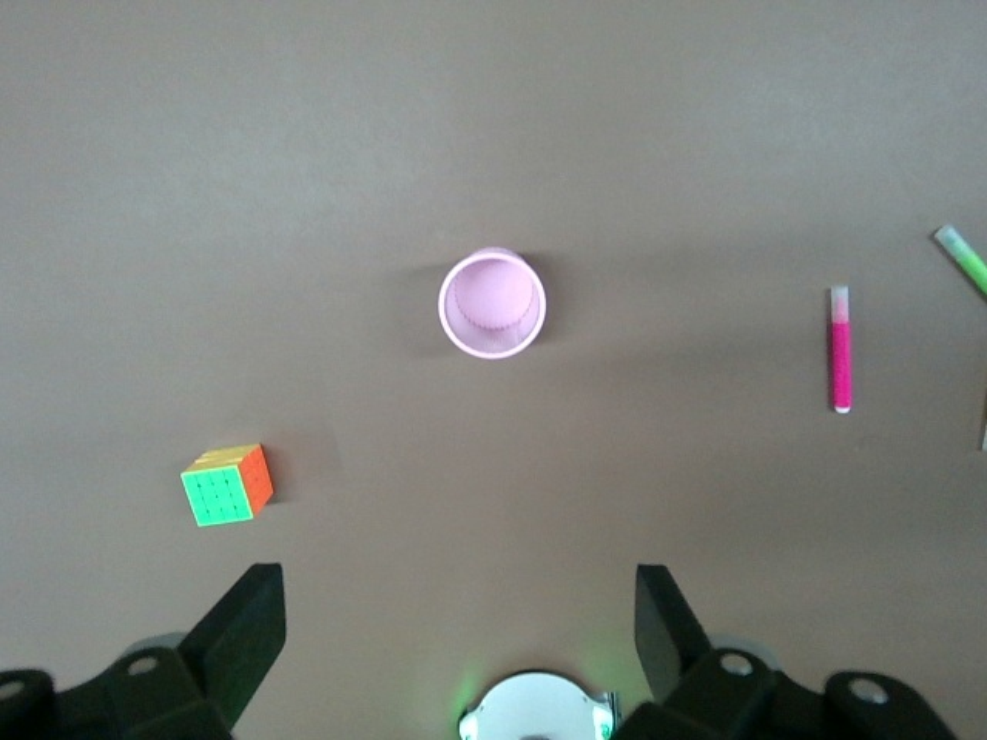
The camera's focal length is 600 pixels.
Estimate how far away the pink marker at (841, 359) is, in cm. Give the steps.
Actual span ≈ 13.1 cm
Endpoints: (840, 285), (842, 412)
Apparent span = √((842 - 840)² + (412 - 285)²) = 127 px
Distance from the camera = focal length × actual span / apparent span = 600 × 13.1 / 127 = 61.9 cm
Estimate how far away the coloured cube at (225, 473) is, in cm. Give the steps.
Actual span ≈ 8.1 cm
Endpoints: (219, 448), (236, 520)
Apparent span = √((236 - 219)² + (520 - 448)²) = 74 px
Distance from the camera = focal length × actual span / apparent span = 600 × 8.1 / 74 = 65.7 cm
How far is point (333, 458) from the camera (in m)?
0.649
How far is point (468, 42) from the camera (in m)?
0.536
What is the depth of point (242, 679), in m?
0.129
